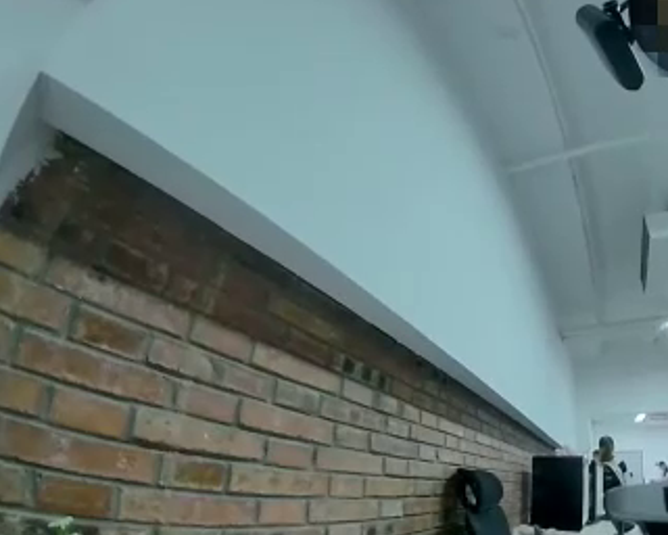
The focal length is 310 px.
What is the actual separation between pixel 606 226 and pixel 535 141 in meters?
1.036

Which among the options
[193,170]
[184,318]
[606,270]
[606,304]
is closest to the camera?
[193,170]

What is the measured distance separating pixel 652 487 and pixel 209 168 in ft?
2.050

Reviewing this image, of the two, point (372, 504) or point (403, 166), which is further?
point (403, 166)

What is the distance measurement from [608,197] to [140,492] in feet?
9.529

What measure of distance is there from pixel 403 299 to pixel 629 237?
2.643 m

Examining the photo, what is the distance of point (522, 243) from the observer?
2.082 meters

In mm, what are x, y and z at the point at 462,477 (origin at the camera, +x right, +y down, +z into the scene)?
(446, 753, 903)

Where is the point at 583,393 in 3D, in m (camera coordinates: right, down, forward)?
(3.613, 1.648, 3.395)

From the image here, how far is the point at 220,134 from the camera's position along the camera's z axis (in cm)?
52.0

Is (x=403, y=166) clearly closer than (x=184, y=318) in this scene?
No

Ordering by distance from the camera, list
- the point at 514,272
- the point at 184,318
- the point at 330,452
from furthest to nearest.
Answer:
the point at 514,272, the point at 330,452, the point at 184,318

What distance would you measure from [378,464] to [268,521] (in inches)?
13.71

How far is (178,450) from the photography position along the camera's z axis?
0.447 m

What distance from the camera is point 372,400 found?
0.781m

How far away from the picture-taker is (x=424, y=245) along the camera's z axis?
0.904m

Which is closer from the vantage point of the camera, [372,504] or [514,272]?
[372,504]

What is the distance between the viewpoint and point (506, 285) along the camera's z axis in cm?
148.1

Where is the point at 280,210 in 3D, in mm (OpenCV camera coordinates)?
(-89, -96, 565)

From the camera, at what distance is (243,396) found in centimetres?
56.2

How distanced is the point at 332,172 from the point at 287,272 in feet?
0.757

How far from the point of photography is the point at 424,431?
0.892 meters

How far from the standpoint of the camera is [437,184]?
1097mm
